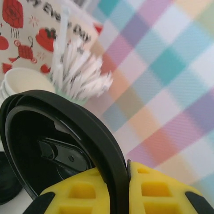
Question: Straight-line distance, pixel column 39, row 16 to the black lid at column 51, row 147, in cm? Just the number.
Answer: 36.3

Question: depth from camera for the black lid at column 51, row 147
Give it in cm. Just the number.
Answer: 11.2

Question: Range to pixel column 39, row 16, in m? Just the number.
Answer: 0.380

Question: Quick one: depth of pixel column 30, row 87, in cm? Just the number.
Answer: 35.5

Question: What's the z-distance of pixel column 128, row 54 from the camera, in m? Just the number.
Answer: 0.600

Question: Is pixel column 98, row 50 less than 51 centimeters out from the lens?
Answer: No

